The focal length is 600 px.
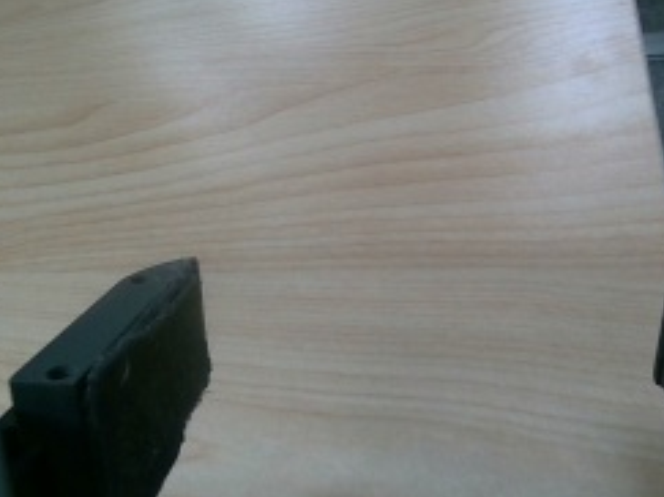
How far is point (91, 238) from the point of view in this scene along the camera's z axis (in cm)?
19.1

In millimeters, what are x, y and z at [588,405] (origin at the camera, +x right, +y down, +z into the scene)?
(52, 32, 115)

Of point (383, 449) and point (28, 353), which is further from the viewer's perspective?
point (28, 353)

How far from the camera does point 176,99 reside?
23.4 cm

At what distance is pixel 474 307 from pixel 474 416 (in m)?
0.03

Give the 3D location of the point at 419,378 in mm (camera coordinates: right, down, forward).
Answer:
(19, 29, 129)

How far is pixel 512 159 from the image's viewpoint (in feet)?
0.54

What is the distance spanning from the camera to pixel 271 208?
0.18 m

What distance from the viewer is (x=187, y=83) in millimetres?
241

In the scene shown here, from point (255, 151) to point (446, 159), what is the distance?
0.212 ft

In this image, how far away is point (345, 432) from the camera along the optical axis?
0.13 metres

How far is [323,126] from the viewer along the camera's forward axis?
0.652 feet

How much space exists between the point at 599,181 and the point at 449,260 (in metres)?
0.05

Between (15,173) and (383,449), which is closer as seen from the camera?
(383,449)

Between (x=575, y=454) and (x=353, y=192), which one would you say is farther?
(x=353, y=192)

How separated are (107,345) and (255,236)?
3.94 inches

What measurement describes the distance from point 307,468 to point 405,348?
3.4cm

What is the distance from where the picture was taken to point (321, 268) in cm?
15.8

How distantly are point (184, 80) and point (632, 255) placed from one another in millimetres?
182

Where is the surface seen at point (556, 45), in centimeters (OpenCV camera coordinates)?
(7.6, -6.9, 19.6)

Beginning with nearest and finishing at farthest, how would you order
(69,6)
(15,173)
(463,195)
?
1. (463,195)
2. (15,173)
3. (69,6)

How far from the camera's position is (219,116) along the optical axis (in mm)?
219

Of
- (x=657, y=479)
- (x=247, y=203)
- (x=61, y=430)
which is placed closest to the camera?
(x=61, y=430)
